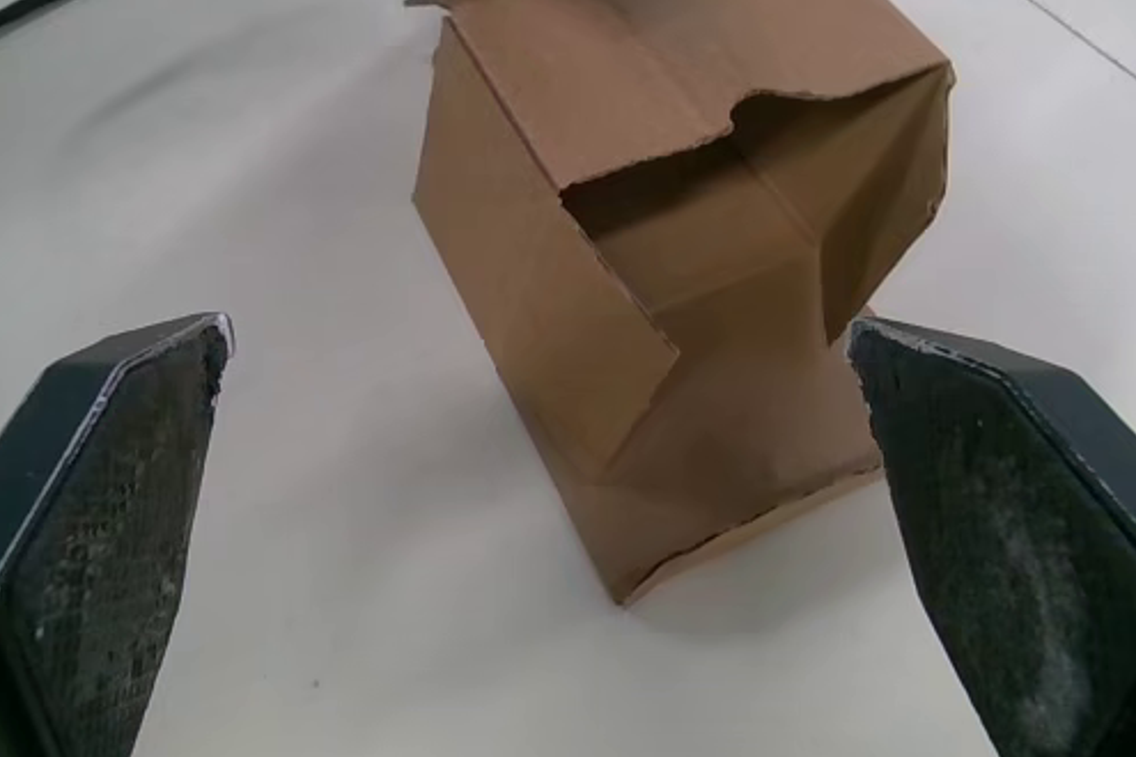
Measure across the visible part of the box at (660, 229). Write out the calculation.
True size ≈ 12.7 cm
Endpoints: (475, 321), (950, 86)
Size in pixels = √((950 - 475)² + (321 - 86)²) = 530 px
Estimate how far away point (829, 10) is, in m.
0.214
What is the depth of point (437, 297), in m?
0.254
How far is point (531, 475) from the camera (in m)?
0.224
